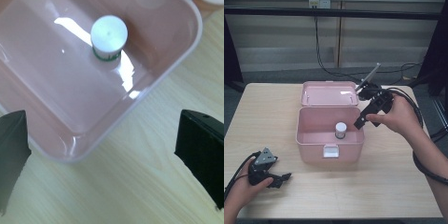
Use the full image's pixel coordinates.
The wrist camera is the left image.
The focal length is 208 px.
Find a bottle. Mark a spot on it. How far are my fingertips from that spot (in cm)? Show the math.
Where the fingertips would meet: pixel (99, 121), depth ≈ 11.2 cm
Bottle: pixel (109, 37), depth ≈ 22.3 cm
Forward = object depth - fingertip depth = 22.3 - 11.2 = 11.1 cm
Right of the fingertips ≈ 1.9 cm
Down from the fingertips ≈ -8.4 cm
Straight-line distance = sqrt(forward^2 + right^2 + down^2) = sqrt(11.1^2 + 1.9^2 + (-8.4)^2) = 14.0 cm
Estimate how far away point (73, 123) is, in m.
0.284
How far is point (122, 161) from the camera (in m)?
0.281
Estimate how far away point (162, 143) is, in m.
0.277
